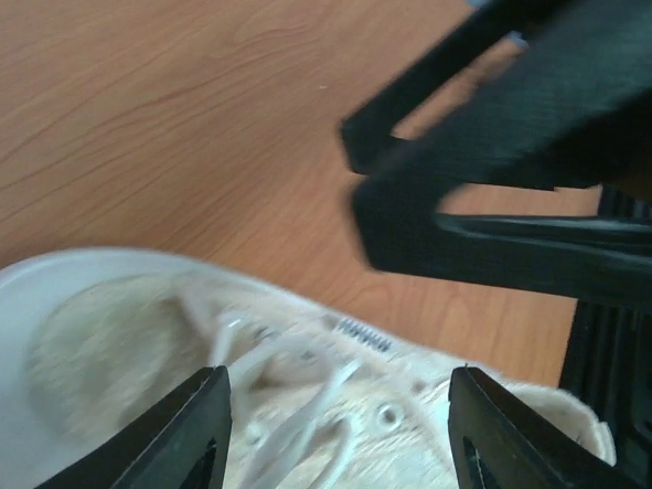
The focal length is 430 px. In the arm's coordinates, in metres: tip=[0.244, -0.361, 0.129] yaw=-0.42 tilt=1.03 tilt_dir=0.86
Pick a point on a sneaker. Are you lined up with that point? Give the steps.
Sneaker: at (340, 402)
Spot straight below the gripper: (262, 426)
Offset right in the picture: about 0.024 m
Offset up in the picture: about 0.008 m
Picture right, in the arm's axes = (cos(yaw), sin(yaw)) = (cos(-0.42), sin(-0.42)) = (0.913, -0.408)
Picture up, in the arm's axes = (-sin(yaw), cos(yaw)) = (0.408, 0.913)
Move = offset right * picture right + offset up * picture up = 0.024 * (0.913, -0.408) + 0.008 * (0.408, 0.913) = (0.025, -0.002) m
Target = tip + move = (0.244, -0.361) + (0.025, -0.002) = (0.269, -0.363) m
Distance to move = sqrt(0.025^2 + (-0.002)^2) = 0.025 m
Lined up (within 0.02 m)? 0.025 >= 0.02, so no
